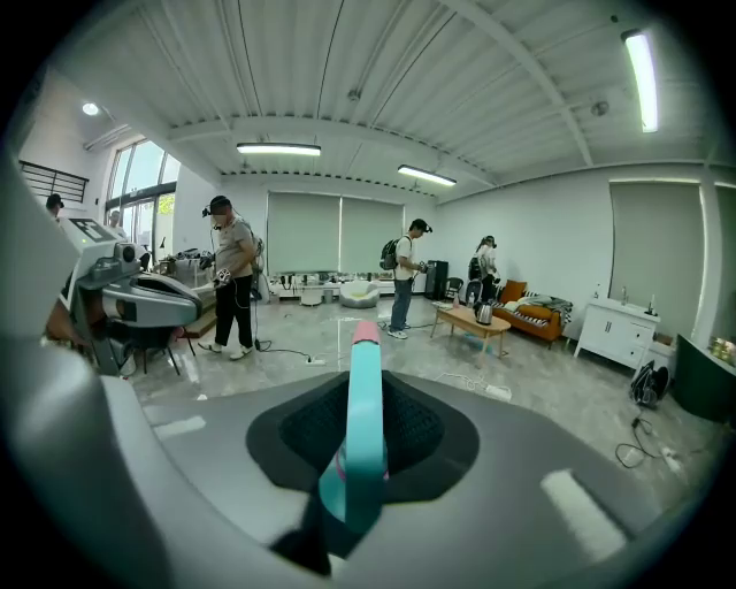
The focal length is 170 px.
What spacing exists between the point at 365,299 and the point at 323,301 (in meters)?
1.043

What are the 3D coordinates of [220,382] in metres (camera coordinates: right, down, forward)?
(-1.314, 0.821, 1.156)

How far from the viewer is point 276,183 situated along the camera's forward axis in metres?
3.383

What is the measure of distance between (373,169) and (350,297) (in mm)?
2752

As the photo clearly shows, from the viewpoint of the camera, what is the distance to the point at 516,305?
7.506 ft

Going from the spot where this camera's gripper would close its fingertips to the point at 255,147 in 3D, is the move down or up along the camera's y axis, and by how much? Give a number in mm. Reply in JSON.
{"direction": "up", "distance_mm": 1974}

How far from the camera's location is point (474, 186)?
3.267 metres

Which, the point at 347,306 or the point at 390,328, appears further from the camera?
the point at 347,306

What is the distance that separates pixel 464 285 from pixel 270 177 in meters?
5.146

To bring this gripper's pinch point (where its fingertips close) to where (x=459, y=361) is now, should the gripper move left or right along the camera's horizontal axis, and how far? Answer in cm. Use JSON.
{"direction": "right", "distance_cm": 101.7}

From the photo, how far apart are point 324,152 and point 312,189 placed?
121.7 cm

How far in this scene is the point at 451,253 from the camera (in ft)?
13.997

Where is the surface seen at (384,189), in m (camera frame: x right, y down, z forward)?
(0.411, -2.595, 4.120)

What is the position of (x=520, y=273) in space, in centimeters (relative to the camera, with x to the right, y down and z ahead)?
(283.6, -31.1, 265.0)

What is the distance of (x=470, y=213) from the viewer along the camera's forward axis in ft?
11.808

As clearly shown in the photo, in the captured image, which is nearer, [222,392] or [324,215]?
[222,392]

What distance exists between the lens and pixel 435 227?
15.597 ft

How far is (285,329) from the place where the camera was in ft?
7.827

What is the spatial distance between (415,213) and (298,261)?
3363 mm

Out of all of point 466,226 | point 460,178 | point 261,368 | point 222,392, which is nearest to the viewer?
point 222,392

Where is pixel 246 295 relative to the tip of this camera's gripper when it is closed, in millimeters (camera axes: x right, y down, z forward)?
(-1200, -1, 1414)

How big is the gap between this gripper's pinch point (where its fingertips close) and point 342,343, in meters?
2.116

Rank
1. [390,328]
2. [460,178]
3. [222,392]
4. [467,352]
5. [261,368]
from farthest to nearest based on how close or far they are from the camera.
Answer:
[460,178] > [390,328] > [467,352] > [261,368] > [222,392]

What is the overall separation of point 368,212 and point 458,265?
2.647 meters

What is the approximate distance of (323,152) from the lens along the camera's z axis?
101.18 inches

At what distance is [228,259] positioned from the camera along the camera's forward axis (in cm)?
130.6
